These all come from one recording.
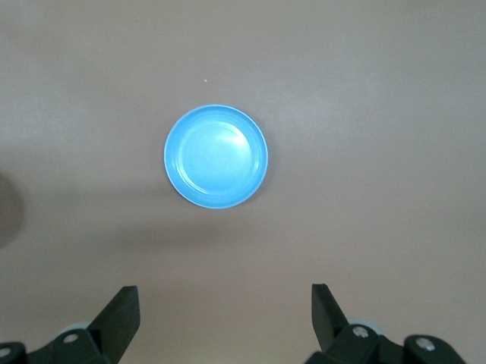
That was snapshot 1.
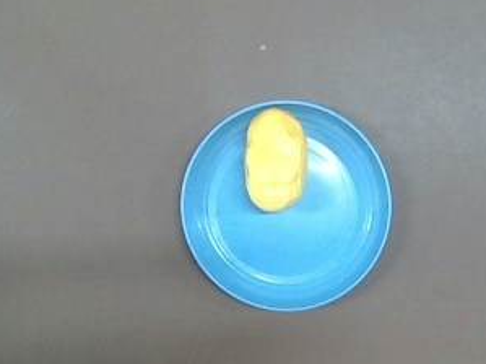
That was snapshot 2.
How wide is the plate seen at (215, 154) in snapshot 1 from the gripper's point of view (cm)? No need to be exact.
20 centimetres

